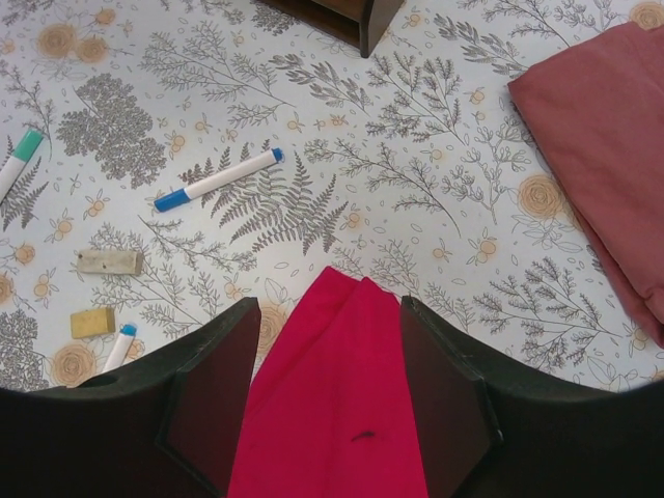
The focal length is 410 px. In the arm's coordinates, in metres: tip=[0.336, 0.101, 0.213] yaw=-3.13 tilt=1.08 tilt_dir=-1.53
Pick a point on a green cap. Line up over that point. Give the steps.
Green cap: pixel (26, 147)
Where the gripper would land: (344, 325)
Error right in the image ≈ -0.305 m
Error up in the image ≈ 0.170 m
Image right, in the arm's axes = (cos(yaw), sin(yaw)) = (cos(-3.13), sin(-3.13)) = (-1.000, -0.012)
Image up, in the arm's axes = (-sin(yaw), cos(yaw)) = (0.012, -1.000)
Move = error right × image right + error up × image up = -0.305 × (-1.000, -0.012) + 0.170 × (0.012, -1.000) = (0.307, -0.166) m
New position = tip + move = (0.336, 0.101) + (0.307, -0.166) = (0.643, -0.065) m
Distance to move = √(0.307² + (-0.166)²) = 0.349 m
Lined up before moving (within 0.02 m)? 0.349 ≥ 0.02, so no
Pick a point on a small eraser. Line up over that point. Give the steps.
Small eraser: pixel (93, 261)
Where the gripper would land: (344, 325)
Error right in the image ≈ -0.219 m
Error up in the image ≈ 0.056 m
Image right, in the arm's axes = (cos(yaw), sin(yaw)) = (cos(-3.13), sin(-3.13)) = (-1.000, -0.012)
Image up, in the arm's axes = (-sin(yaw), cos(yaw)) = (0.012, -1.000)
Move = error right × image right + error up × image up = -0.219 × (-1.000, -0.012) + 0.056 × (0.012, -1.000) = (0.220, -0.053) m
New position = tip + move = (0.336, 0.101) + (0.220, -0.053) = (0.556, 0.048) m
Distance to move = √(0.220² + (-0.053)²) = 0.226 m
Lined up before moving (within 0.02 m)? 0.226 ≥ 0.02, so no
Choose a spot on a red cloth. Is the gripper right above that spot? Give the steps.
Red cloth: pixel (328, 430)
Where the gripper would land: (344, 325)
Error right in the image ≈ -0.013 m
Error up in the image ≈ -0.080 m
Image right, in the arm's axes = (cos(yaw), sin(yaw)) = (cos(-3.13), sin(-3.13)) = (-1.000, -0.012)
Image up, in the arm's axes = (-sin(yaw), cos(yaw)) = (0.012, -1.000)
Move = error right × image right + error up × image up = -0.013 × (-1.000, -0.012) + (-0.080) × (0.012, -1.000) = (0.012, 0.080) m
New position = tip + move = (0.336, 0.101) + (0.012, 0.080) = (0.348, 0.181) m
Distance to move = √(0.012² + 0.080²) = 0.081 m
Lined up (within 0.02 m)? 0.081 ≥ 0.02, so no
